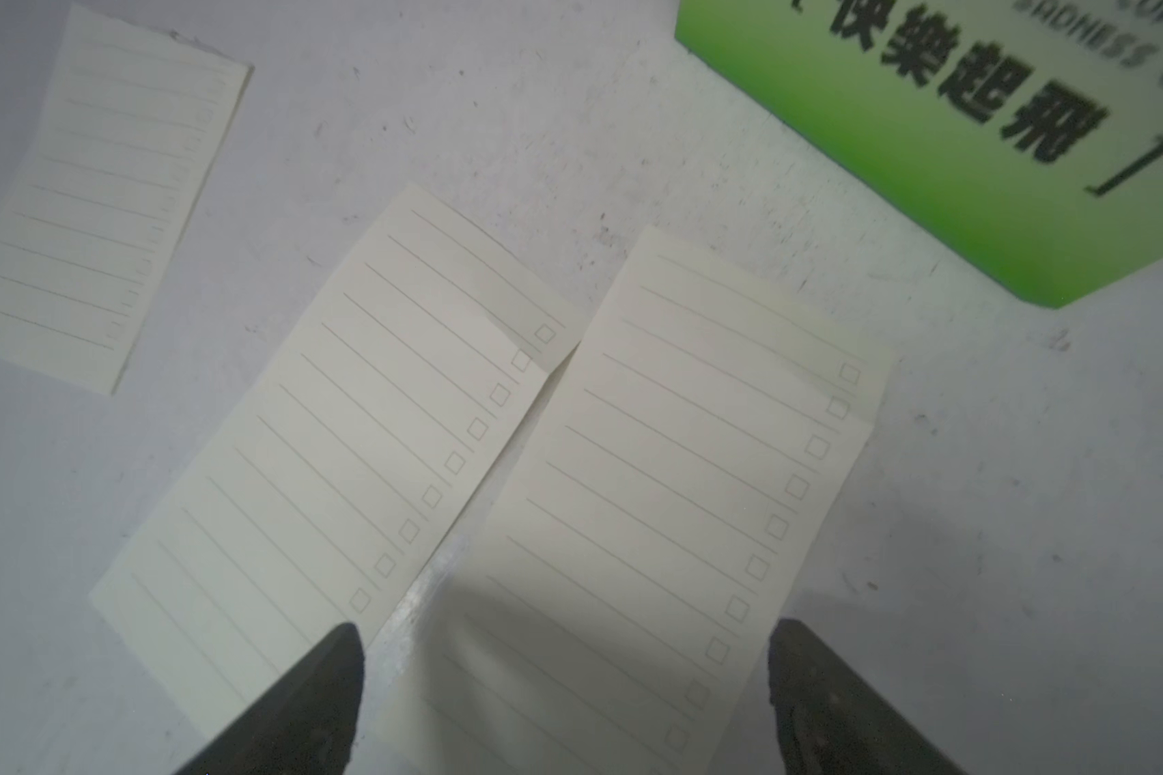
Depth of the receipts from the viewer, in centimeters? A rough figure will do.
Answer:
It's about 12 centimeters away.
Depth of the table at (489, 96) from the viewer, in centimeters? A rough figure will do.
Answer:
It's about 14 centimeters away.
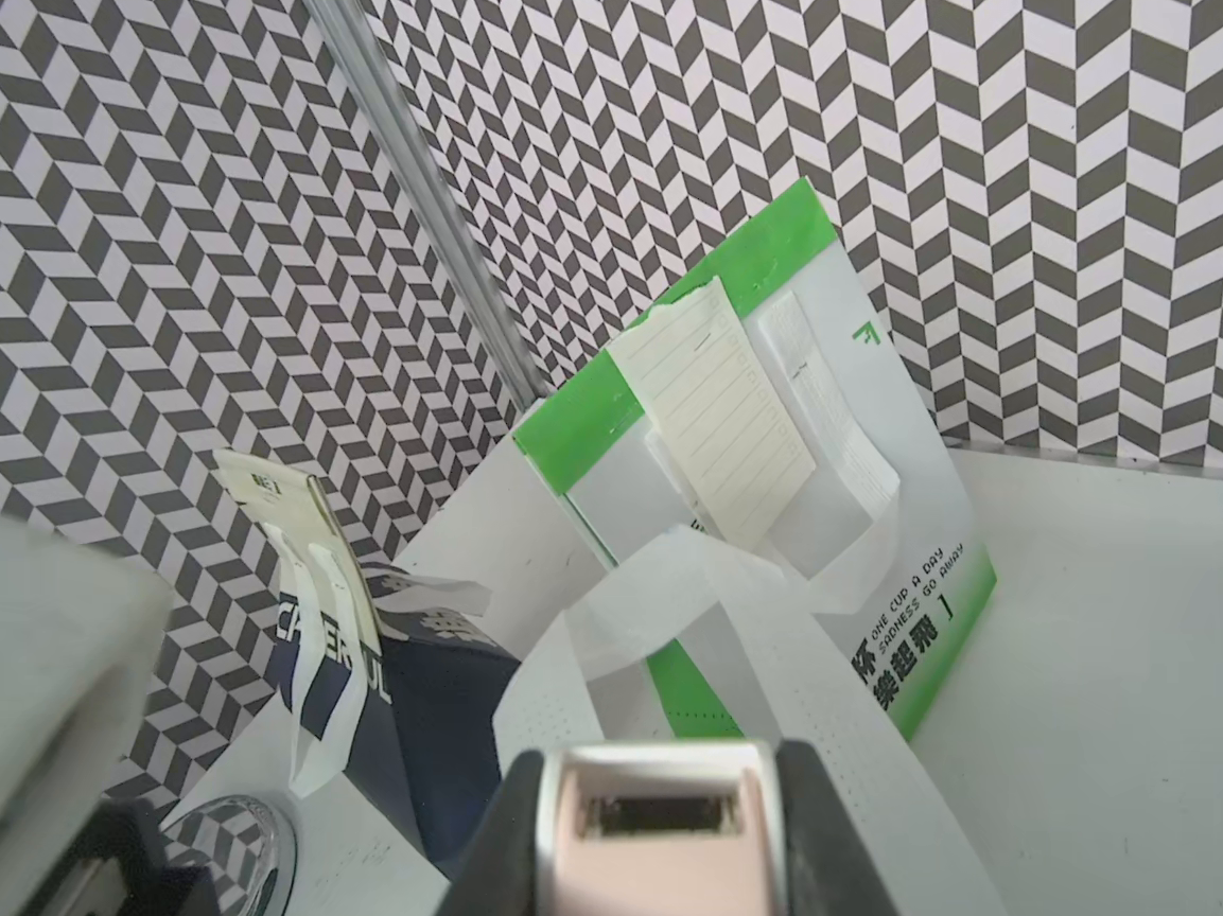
Depth of the pink-and-white stapler from the viewer, in centimeters? A rough figure will do.
Answer:
It's about 6 centimeters away.
Depth of the receipt from the viewer, in centimeters? A rough figure will do.
Answer:
It's about 34 centimeters away.
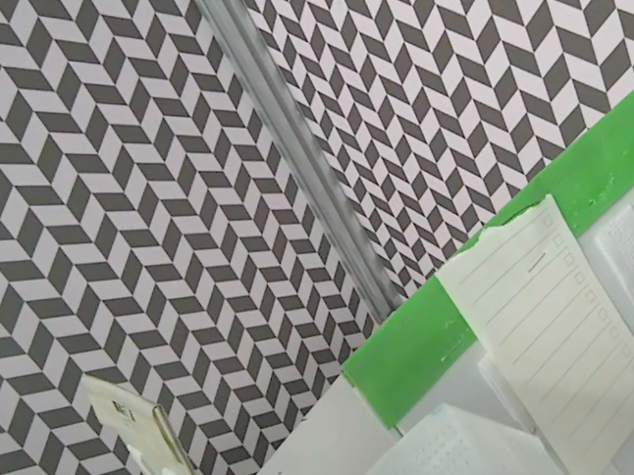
Depth of the lined receipt from the viewer, in centimeters? A rough figure will do.
Answer:
It's about 30 centimeters away.
